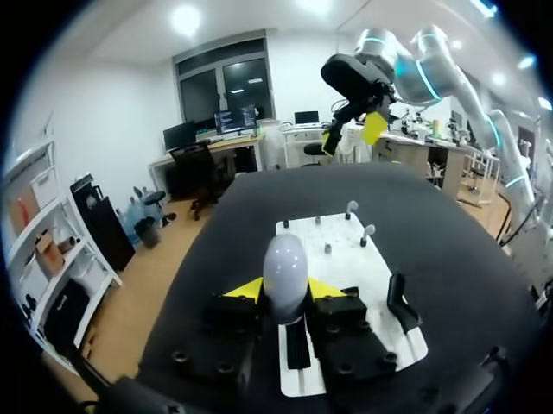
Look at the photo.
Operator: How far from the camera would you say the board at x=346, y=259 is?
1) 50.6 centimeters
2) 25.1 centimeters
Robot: 2) 25.1 centimeters
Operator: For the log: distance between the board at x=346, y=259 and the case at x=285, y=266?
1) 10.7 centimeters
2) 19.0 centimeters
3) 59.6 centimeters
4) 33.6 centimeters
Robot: 2) 19.0 centimeters
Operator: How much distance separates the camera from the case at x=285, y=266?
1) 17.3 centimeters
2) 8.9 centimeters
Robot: 2) 8.9 centimeters
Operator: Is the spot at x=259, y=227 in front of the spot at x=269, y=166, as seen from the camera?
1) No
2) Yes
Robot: 2) Yes
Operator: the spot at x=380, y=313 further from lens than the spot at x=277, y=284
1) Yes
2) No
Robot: 1) Yes
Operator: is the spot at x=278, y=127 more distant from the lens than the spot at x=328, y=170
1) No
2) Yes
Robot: 2) Yes
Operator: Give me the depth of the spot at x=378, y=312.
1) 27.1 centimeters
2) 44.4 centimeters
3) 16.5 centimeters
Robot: 3) 16.5 centimeters
